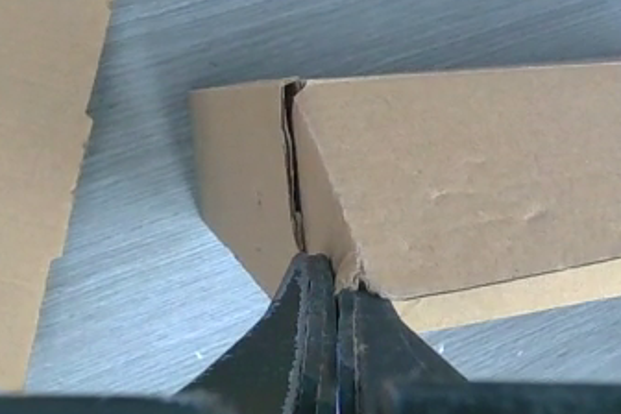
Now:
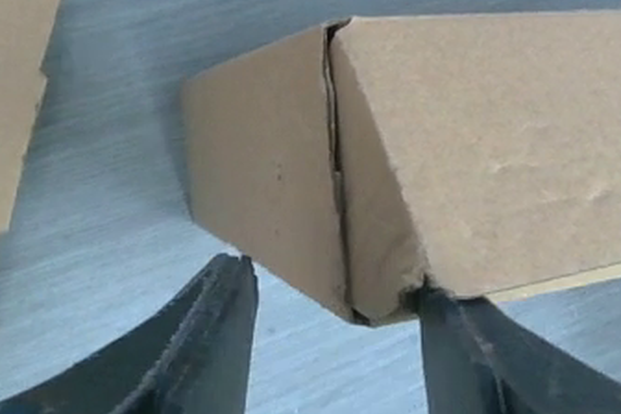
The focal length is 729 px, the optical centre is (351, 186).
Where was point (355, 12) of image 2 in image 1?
[375, 38]
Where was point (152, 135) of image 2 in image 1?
[187, 161]
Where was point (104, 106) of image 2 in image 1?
[143, 136]
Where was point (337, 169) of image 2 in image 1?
moved
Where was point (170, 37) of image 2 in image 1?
[203, 71]
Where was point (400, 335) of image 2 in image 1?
hidden
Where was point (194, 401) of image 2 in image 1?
on the gripper
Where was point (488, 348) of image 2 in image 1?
on the gripper
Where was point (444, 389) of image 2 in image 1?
on the gripper
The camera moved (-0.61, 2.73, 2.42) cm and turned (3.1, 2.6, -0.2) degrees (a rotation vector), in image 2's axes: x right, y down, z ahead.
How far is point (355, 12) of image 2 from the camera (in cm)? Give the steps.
Match in image 1: (375, 38)
Lens distortion: small
Without the rotation = (375, 38) rotated by (-3.1, -2.6, 0.2) degrees = (342, 79)
Parallax in y = 79 - 12 = 67 px
Pixels from centre = 79 - 186 = -107 px
Depth = (focal length * move down - pixels from centre * move ahead) / parallax = (729 * 2.73 - (-107) * 2.42) / 67 = (1990.17 - (-258.94)) / 67 = 2249.11 / 67 = 33.6 cm
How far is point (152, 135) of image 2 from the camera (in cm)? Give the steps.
Match in image 1: (187, 161)
Lens distortion: small
Without the rotation = (187, 161) rotated by (-3.1, -2.6, 0.2) degrees = (152, 200)
Parallax in y = 200 - 135 = 65 px
Pixels from centre = 200 - 186 = 14 px
Depth = (focal length * move down - pixels from centre * move ahead) / parallax = (729 * 2.73 - 14 * 2.42) / 65 = (1990.17 - 33.88) / 65 = 1956.29 / 65 = 30.1 cm
